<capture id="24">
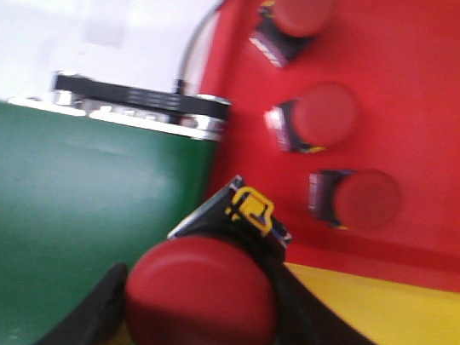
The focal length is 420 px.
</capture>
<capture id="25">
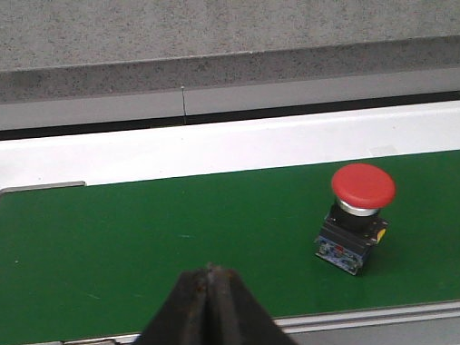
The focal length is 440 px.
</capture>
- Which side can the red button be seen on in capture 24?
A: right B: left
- A
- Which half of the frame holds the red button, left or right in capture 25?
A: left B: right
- B
